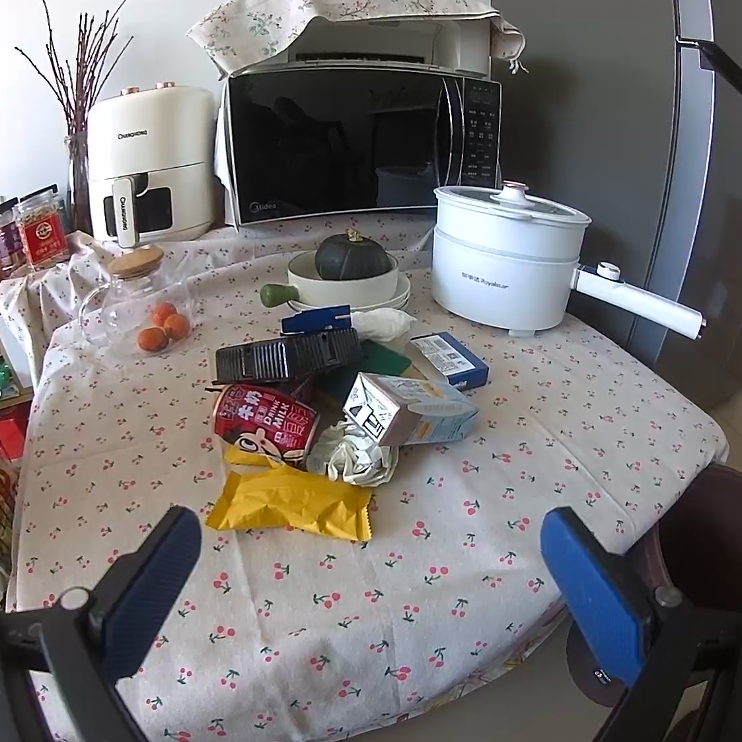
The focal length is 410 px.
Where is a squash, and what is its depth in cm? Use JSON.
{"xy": [345, 256], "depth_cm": 50.1}
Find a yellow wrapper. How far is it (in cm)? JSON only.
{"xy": [282, 495], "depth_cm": 29.1}
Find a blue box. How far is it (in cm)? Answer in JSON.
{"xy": [462, 370], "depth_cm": 42.3}
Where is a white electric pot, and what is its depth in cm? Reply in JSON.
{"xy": [506, 268], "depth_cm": 48.2}
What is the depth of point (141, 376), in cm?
45.7
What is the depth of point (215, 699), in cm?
18.4
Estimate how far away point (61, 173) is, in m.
0.58
